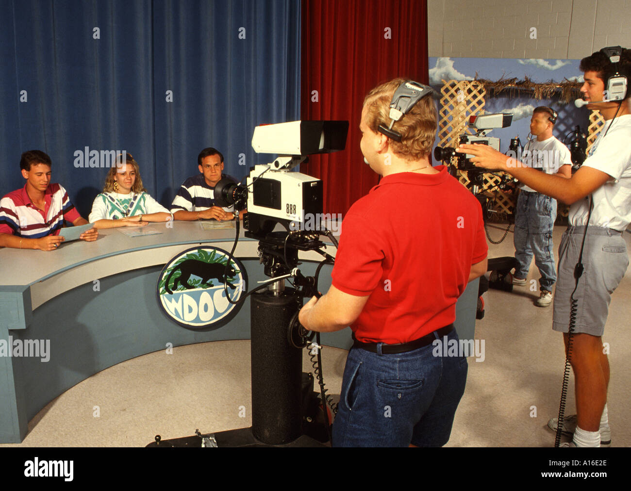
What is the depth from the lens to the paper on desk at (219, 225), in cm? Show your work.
Opposite edges: (200, 225), (234, 224)
Real span parallel to the image plane: about 19.3 cm
Apparent span = sqrt((234 - 200)^2 + (225 - 224)^2) = 34 px
Focal length: about 490 px
Depth = focal length * real span / apparent span = 490 * 19.3 / 34 = 278.1 cm
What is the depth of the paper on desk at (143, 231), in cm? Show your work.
Opposite edges: (121, 232), (160, 231)
Real span parallel to the image plane: about 20.2 cm
Apparent span = sqrt((160 - 121)^2 + (232 - 231)^2) = 39 px
Depth = focal length * real span / apparent span = 490 * 20.2 / 39 = 253.8 cm
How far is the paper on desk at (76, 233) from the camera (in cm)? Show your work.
Opposite edges: (59, 232), (93, 226)
Real span parallel to the image plane: about 16.2 cm
Apparent span = sqrt((93 - 59)^2 + (232 - 226)^2) = 35 px
Depth = focal length * real span / apparent span = 490 * 16.2 / 35 = 226.8 cm
